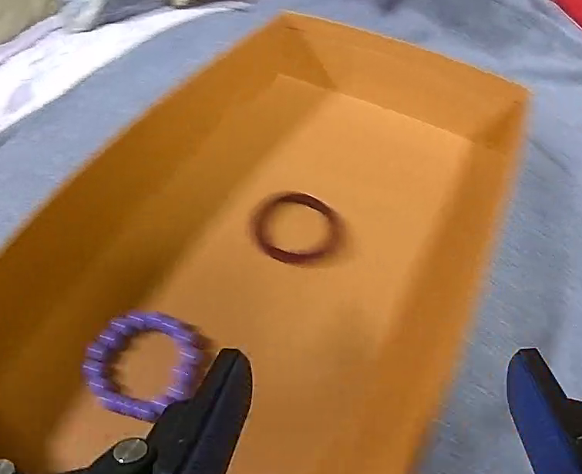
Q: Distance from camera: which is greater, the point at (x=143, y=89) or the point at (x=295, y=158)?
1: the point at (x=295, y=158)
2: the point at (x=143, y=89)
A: 2
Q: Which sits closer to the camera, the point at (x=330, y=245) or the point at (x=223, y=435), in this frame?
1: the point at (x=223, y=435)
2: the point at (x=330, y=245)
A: 1
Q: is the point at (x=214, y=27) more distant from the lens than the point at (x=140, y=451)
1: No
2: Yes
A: 2
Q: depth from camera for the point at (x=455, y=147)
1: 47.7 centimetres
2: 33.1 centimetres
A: 2
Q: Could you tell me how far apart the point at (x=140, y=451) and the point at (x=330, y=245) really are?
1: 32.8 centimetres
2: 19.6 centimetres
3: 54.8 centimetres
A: 2
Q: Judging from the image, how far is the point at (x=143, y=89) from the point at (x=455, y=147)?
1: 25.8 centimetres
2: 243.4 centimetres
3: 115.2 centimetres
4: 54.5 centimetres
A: 1
